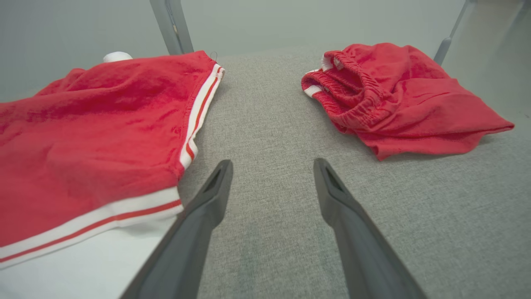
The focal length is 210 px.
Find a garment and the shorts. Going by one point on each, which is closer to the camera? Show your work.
Garment: at (83, 137), depth ≈ 19.6 cm
Shorts: at (398, 100), depth ≈ 17.2 cm
Depths: 17.2 < 19.6
Answer: shorts
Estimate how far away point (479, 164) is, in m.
0.18
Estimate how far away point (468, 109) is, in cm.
17.8
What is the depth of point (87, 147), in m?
0.18
